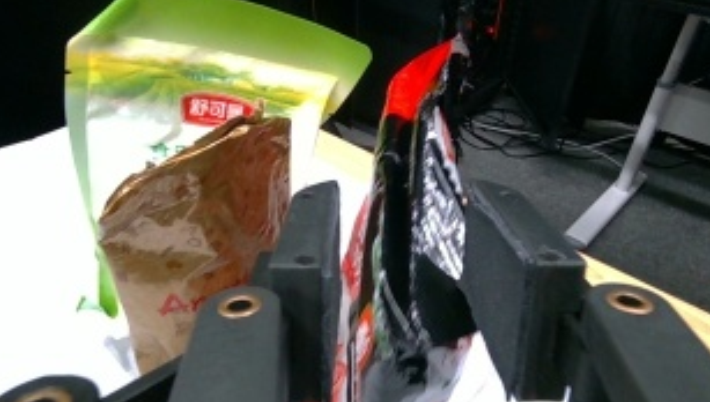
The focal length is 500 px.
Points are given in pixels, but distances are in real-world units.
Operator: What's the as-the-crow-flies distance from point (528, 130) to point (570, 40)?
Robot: The vector from point (528, 130) to point (570, 40) has a length of 0.43 m.
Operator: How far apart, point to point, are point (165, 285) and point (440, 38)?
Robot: The distance of point (165, 285) from point (440, 38) is about 1.51 m.
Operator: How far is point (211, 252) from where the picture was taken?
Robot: Point (211, 252) sits 0.21 m from the camera.
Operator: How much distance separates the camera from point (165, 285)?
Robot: The z-distance from the camera to point (165, 285) is 0.22 m.
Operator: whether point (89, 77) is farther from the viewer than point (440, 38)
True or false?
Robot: False
